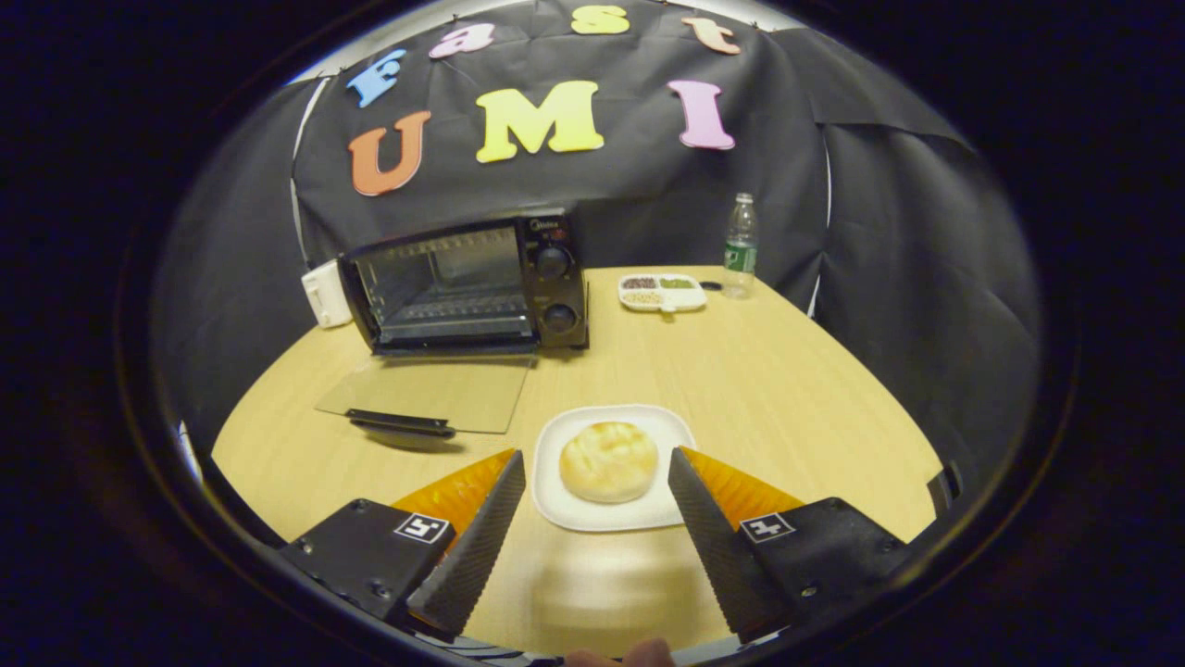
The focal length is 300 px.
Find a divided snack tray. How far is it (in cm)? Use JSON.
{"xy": [668, 293], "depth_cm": 49.9}
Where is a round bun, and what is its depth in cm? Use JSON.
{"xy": [611, 452], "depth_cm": 20.4}
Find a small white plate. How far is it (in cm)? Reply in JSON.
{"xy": [574, 512], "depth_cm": 19.4}
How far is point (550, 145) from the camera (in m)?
0.640
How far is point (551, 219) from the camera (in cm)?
29.1
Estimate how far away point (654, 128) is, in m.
0.606
